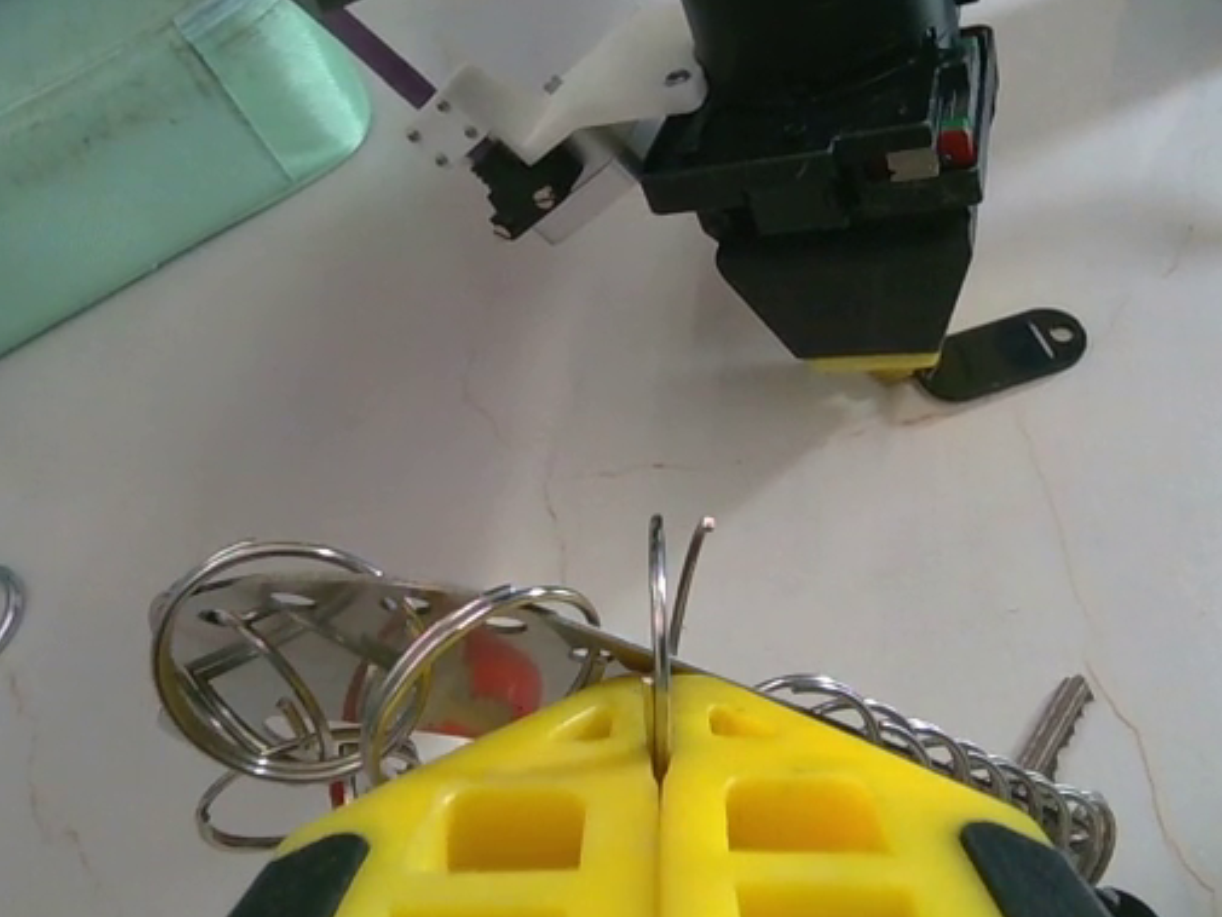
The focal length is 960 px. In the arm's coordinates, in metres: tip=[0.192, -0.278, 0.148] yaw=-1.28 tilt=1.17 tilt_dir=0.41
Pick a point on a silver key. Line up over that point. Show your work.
Silver key: pixel (1048, 739)
Spot straight below the gripper: below the picture
Gap right in the picture ~ 0.049 m
Gap up in the picture ~ 0.039 m
Picture right, in the arm's axes = (cos(yaw), sin(yaw)) = (cos(-1.28), sin(-1.28)) = (0.287, -0.958)
Picture up, in the arm's axes = (-sin(yaw), cos(yaw)) = (0.958, 0.287)
Move = gap right * picture right + gap up * picture up = 0.049 * (0.287, -0.958) + 0.039 * (0.958, 0.287) = (0.051, -0.036) m
New position = tip + move = (0.192, -0.278) + (0.051, -0.036) = (0.243, -0.314) m
Length of the move = sqrt(0.051**2 + (-0.036)**2) = 0.062 m
Lined up before moving (within 0.02 m)? 0.062 >= 0.02, so no
